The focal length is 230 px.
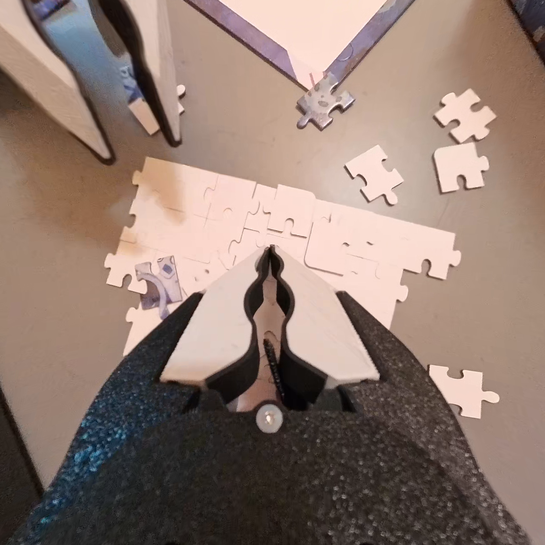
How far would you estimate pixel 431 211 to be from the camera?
0.153 metres

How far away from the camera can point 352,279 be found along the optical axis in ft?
0.496

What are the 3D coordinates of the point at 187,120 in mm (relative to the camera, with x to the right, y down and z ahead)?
(-62, -111, 168)

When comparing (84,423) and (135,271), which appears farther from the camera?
(135,271)

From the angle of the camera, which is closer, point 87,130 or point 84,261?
point 87,130

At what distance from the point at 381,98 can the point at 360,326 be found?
172 millimetres

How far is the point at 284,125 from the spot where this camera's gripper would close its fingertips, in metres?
0.092

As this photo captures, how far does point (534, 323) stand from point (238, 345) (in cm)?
18.9

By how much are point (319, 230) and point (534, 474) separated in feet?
0.631

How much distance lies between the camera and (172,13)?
0.581 feet

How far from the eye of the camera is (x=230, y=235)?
15.8 centimetres

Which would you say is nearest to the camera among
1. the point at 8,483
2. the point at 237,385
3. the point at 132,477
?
the point at 132,477

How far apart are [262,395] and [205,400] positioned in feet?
0.327

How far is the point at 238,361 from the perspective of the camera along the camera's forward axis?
0.224 ft

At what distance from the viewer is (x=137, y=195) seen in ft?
0.536

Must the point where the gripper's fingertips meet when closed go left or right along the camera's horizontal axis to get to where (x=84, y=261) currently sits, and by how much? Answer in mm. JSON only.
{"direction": "left", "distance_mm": 131}

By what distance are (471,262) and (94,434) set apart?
0.200 m

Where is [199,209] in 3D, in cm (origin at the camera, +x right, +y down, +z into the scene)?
(-5.1, -4.4, 16.1)

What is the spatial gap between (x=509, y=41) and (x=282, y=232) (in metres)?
0.210

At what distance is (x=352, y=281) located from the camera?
0.496 feet

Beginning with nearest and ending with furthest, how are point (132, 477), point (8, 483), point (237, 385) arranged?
point (132, 477) → point (237, 385) → point (8, 483)

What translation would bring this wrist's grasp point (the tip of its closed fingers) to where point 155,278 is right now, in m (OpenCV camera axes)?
(-0.080, 0.019, 0.005)

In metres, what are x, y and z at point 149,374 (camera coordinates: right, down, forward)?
(-0.035, 0.029, 0.065)

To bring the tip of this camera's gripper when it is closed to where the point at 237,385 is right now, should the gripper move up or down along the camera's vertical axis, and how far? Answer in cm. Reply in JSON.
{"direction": "down", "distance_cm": 5.1}

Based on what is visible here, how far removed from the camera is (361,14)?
0.169m

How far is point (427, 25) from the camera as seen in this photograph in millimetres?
166

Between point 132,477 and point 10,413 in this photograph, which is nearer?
point 132,477
